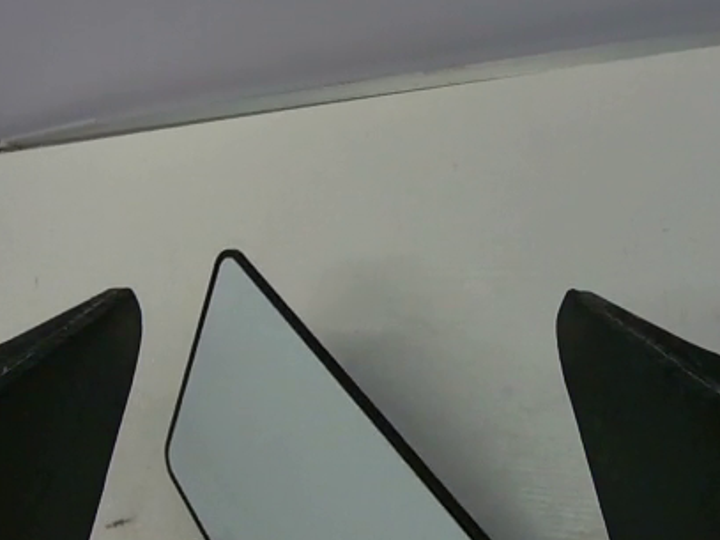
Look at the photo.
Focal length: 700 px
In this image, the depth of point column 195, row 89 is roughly 77.0cm.
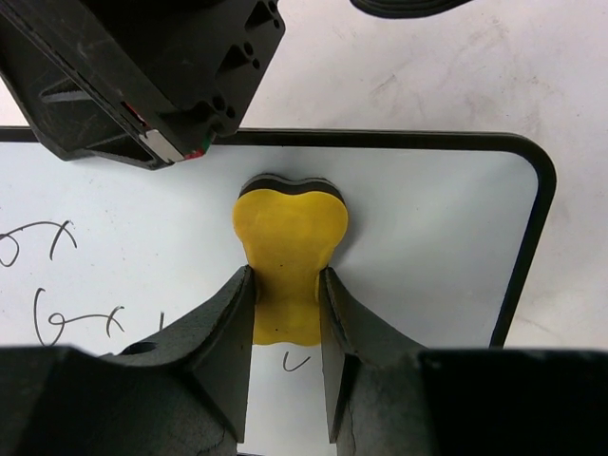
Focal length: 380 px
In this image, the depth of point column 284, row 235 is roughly 13.6cm.
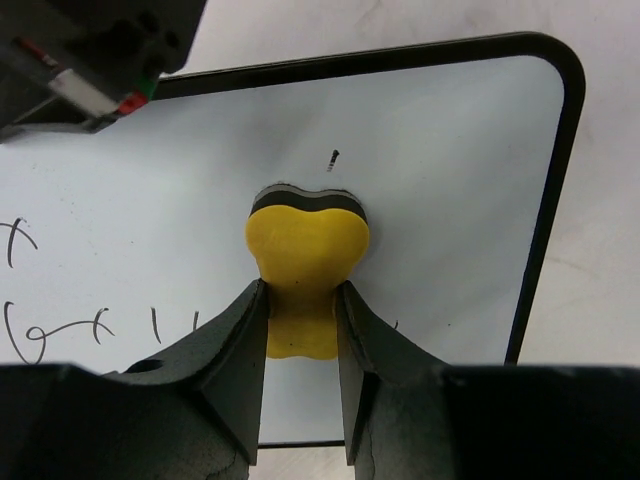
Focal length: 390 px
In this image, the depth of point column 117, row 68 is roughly 6.5cm.
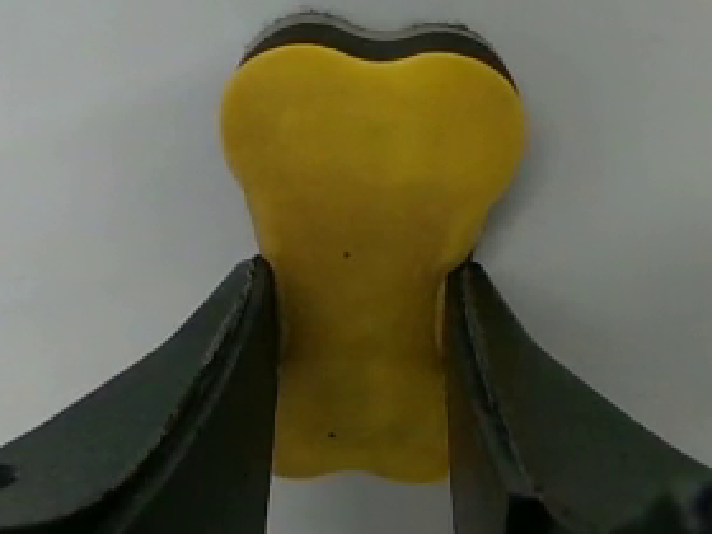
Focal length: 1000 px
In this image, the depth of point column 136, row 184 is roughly 17.1cm.
